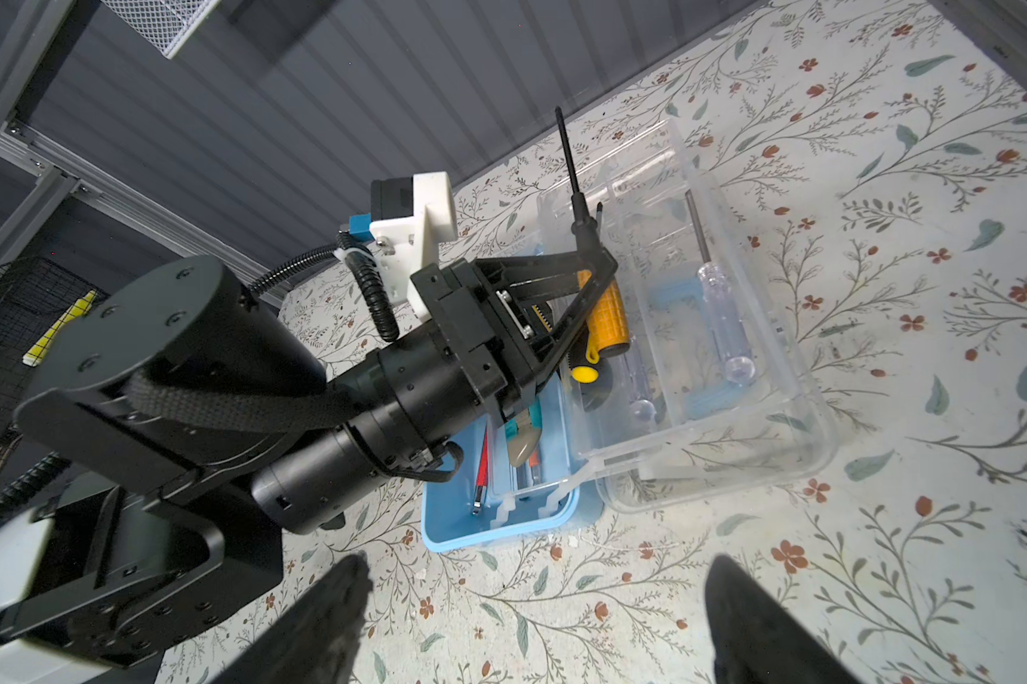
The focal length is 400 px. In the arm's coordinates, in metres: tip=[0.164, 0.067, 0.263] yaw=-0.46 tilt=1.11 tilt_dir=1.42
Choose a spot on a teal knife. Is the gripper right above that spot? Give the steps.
Teal knife: pixel (522, 434)
Spot straight below the gripper: (723, 598)
Gap right in the image ~ -0.110 m
Gap up in the image ~ 0.107 m
Image right, in the arm's axes = (cos(yaw), sin(yaw)) = (cos(-0.46), sin(-0.46)) = (0.896, -0.444)
Image up, in the arm's axes = (-sin(yaw), cos(yaw)) = (0.444, 0.896)
Move = gap right * image right + gap up * image up = -0.110 * (0.896, -0.444) + 0.107 * (0.444, 0.896) = (-0.051, 0.145) m
Target = tip + move = (0.164, 0.067) + (-0.051, 0.145) = (0.113, 0.212) m
Distance to move = sqrt((-0.051)**2 + 0.145**2) = 0.154 m
Lined up (within 0.02 m)? 0.154 >= 0.02, so no
